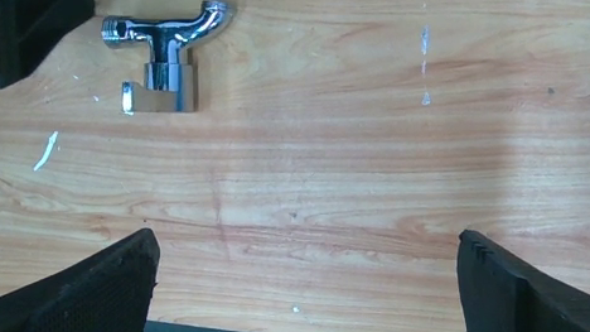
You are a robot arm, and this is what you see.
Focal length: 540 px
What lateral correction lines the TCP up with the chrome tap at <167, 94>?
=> left 3.5 in
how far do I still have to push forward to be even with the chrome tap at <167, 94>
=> roughly 6.1 in
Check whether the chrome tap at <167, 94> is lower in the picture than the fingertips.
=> no
